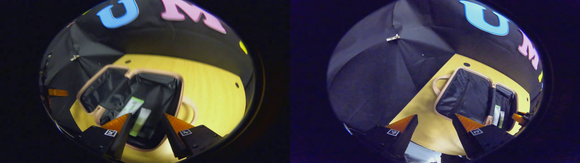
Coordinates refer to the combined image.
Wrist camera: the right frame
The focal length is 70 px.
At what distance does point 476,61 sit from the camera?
0.511 m

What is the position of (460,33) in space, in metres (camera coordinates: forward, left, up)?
(0.352, -0.169, 0.366)

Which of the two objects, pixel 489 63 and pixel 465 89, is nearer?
pixel 465 89

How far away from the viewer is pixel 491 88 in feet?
0.930

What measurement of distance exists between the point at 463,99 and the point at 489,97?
0.453 ft

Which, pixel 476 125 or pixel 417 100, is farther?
pixel 417 100

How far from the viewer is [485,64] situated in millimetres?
469

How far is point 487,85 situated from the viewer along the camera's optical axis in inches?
12.18

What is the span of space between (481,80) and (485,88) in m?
0.055

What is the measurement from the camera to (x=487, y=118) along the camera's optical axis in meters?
0.187

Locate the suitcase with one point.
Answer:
(445,90)

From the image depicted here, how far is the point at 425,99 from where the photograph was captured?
310 millimetres

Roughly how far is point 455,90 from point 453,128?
179 millimetres

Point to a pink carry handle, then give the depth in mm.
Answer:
(437,81), 383 mm

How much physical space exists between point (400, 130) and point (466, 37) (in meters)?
0.565

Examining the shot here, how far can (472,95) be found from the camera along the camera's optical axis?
286 mm

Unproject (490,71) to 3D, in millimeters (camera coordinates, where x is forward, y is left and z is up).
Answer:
(434, -438, 100)

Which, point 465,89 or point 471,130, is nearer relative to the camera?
point 471,130

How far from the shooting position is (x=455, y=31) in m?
0.350
